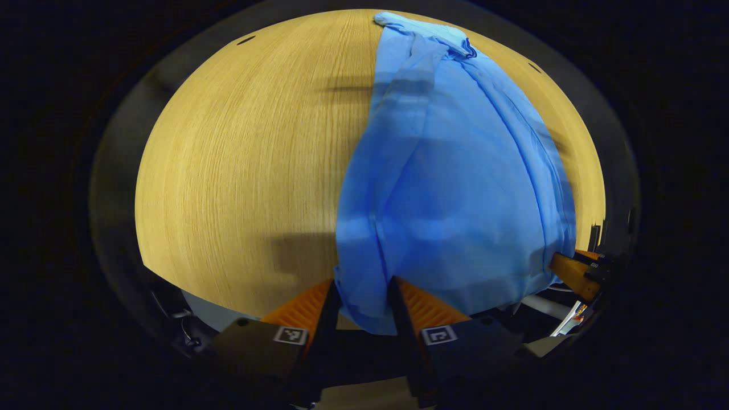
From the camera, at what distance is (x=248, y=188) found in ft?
0.471

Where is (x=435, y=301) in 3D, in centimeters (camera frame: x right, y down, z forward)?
(4.5, 6.7, 9.6)

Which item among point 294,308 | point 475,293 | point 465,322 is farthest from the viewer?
point 475,293

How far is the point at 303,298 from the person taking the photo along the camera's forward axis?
0.103 m

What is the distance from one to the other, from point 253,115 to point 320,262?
0.183 metres

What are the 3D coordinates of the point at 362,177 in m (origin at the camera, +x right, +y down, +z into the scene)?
(-0.002, -0.028, 0.140)

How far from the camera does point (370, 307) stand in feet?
0.416

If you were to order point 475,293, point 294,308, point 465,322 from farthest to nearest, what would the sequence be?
point 475,293 > point 294,308 > point 465,322

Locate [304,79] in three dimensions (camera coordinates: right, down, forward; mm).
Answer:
(-67, -163, 144)

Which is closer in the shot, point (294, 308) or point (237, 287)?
point (294, 308)

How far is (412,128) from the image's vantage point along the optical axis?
0.140 metres

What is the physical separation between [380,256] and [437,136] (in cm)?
12.9

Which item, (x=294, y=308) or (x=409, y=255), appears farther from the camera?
(x=409, y=255)

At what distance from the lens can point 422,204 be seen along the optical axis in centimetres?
14.4

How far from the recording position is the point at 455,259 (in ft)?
0.456

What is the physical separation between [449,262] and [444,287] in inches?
1.05

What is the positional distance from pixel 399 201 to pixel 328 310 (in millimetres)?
104

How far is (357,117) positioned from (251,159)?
0.361 feet

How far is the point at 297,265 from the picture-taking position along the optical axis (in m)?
0.144

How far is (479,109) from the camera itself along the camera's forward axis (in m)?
0.146

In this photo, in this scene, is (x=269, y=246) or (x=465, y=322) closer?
(x=465, y=322)

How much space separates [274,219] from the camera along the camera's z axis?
14.4cm

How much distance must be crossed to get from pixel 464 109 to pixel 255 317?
34.1 cm
